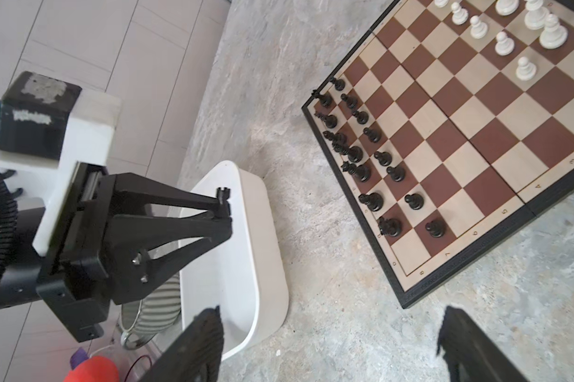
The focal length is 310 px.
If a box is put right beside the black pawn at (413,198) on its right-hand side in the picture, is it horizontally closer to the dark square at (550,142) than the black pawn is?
yes
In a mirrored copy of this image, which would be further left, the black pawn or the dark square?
the dark square
